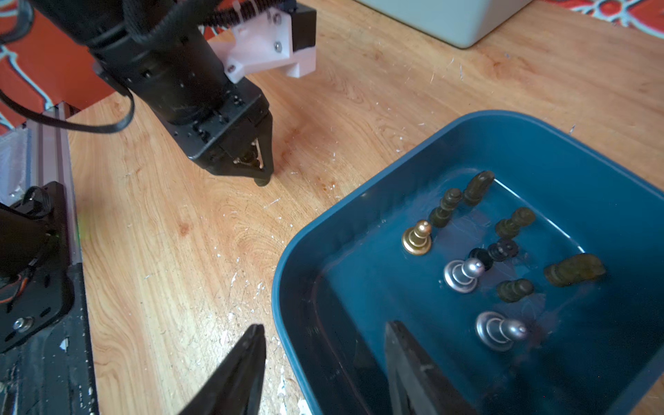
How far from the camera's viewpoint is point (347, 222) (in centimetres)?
19.7

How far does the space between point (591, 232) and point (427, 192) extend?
0.410 ft

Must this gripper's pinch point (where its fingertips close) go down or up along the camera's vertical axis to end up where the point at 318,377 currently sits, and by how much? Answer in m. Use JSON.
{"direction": "down", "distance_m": 0.052}

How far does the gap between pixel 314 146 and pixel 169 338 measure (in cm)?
24.2

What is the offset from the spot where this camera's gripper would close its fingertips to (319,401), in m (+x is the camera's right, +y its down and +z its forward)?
(-0.004, 0.050, 0.030)

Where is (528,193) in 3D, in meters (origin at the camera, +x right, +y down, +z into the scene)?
(0.189, -0.007, 0.215)

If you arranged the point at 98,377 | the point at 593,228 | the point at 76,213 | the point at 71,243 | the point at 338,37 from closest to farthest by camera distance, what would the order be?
the point at 593,228 < the point at 98,377 < the point at 71,243 < the point at 76,213 < the point at 338,37

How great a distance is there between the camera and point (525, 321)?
0.18 meters

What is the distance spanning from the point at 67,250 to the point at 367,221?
0.36 m

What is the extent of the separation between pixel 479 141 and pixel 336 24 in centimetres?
34.4

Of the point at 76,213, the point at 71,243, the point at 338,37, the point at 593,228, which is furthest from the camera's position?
the point at 338,37

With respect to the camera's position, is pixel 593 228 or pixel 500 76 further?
pixel 500 76

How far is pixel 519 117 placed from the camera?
190 millimetres

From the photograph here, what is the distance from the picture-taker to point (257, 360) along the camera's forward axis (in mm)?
86

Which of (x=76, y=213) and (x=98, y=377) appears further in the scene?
(x=76, y=213)

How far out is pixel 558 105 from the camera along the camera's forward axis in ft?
0.89

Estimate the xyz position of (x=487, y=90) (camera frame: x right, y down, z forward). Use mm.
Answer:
(208, -133, 297)

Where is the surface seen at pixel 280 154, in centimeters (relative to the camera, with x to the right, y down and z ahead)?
(-5.7, -5.8, 30.1)

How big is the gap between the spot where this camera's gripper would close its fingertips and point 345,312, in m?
0.11

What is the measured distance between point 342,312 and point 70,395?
0.839 feet

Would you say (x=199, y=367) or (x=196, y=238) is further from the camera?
(x=196, y=238)

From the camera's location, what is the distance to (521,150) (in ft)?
0.66

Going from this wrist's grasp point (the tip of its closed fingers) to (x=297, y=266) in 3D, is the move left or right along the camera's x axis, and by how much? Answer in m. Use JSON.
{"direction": "left", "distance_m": 0.022}

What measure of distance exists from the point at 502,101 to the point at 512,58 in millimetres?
82

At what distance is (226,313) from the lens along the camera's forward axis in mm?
221

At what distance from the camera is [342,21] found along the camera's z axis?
423 millimetres

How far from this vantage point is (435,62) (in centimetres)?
33.6
